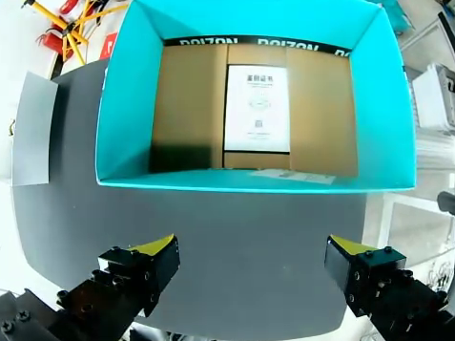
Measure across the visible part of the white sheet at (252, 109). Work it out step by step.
Real size ≈ 11.2 cm
Edges: (225, 109), (288, 109)
Apparent size = 288 − 225 = 63 px
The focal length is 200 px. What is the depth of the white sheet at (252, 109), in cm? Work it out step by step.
Distance = focal length × real size ÷ apparent size = 200 × 11.2 ÷ 63 = 35.6 cm
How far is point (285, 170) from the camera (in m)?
0.34
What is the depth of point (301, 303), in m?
0.35
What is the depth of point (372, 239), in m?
0.38
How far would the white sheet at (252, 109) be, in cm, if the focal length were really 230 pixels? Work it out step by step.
Distance = focal length × real size ÷ apparent size = 230 × 11.2 ÷ 63 = 40.9 cm
